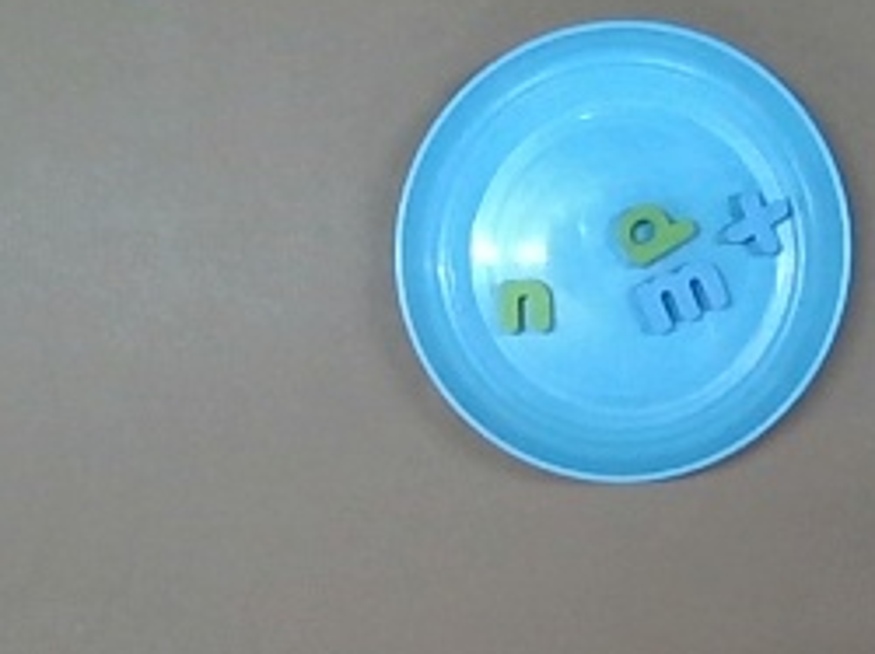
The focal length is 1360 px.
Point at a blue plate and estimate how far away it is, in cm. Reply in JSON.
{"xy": [488, 403], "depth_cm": 60.8}
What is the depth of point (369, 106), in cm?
60.8
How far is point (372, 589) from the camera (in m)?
0.638
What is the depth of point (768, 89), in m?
0.577
